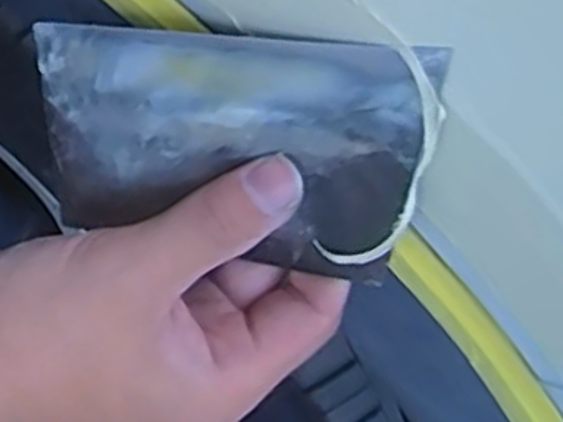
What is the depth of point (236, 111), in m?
0.28
